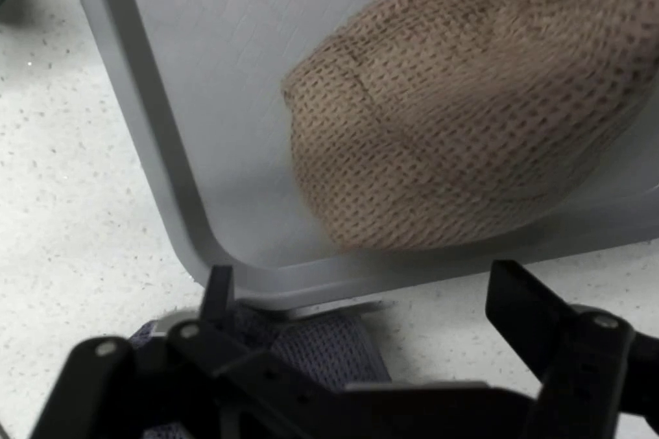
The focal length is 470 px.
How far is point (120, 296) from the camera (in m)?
0.297
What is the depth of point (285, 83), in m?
0.221
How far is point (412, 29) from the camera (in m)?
0.195
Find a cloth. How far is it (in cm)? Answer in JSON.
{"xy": [323, 345], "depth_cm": 26.4}
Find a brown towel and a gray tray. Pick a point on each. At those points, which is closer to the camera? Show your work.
Brown towel: pixel (462, 99), depth: about 16.6 cm
Gray tray: pixel (200, 56), depth: about 23.6 cm
Comparison: 16.6 < 23.6
Closer: brown towel
